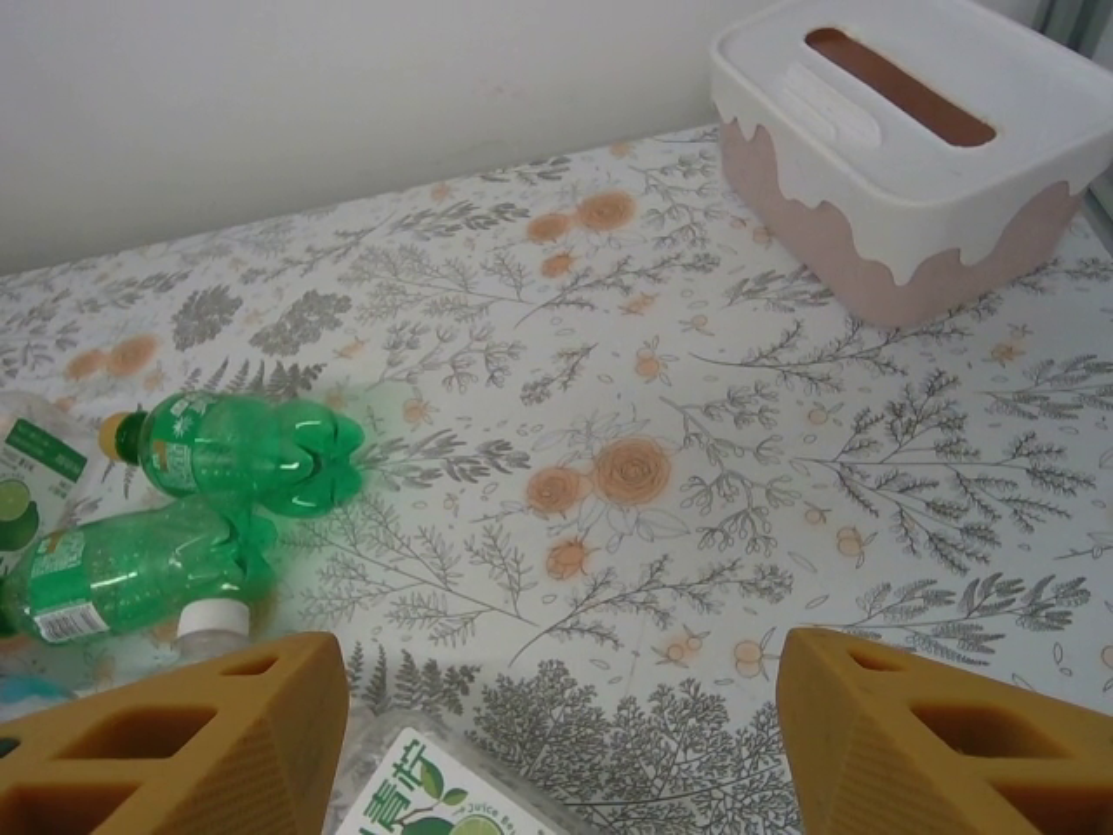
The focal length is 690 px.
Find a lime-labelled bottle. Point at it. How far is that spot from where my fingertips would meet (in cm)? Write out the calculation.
Where the fingertips would meet: pixel (562, 665), depth ≈ 9.4 cm
Lime-labelled bottle: pixel (275, 453), depth ≈ 34.1 cm
Ahead = object depth − fingertip depth = 34.1 − 9.4 = 24.7 cm
Right of the fingertips ≈ -14.2 cm
Down from the fingertips ≈ -1.6 cm
Total distance = √(ahead² + right² + down²) = √(24.7² + (-14.2)² + (-1.6)²) = 28.5 cm
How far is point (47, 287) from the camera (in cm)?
57.8
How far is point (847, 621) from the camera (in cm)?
28.6
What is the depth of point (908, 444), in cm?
32.2
